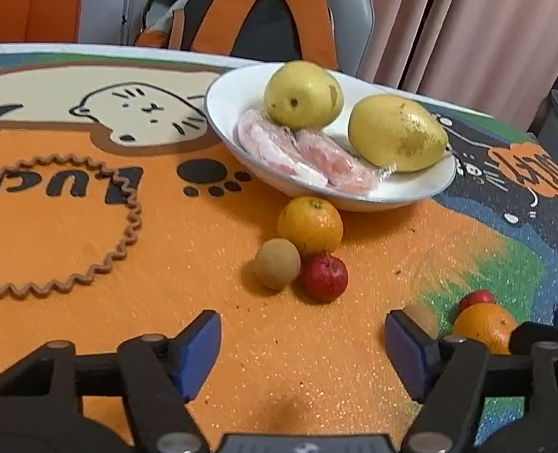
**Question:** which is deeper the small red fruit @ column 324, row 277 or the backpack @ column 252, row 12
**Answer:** backpack

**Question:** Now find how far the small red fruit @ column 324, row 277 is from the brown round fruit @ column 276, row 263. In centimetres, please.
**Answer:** 2.8

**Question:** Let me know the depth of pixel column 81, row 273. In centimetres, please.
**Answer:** 22.2

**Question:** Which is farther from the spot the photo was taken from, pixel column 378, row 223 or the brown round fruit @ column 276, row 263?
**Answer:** pixel column 378, row 223

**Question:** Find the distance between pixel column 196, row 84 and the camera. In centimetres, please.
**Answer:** 41.6

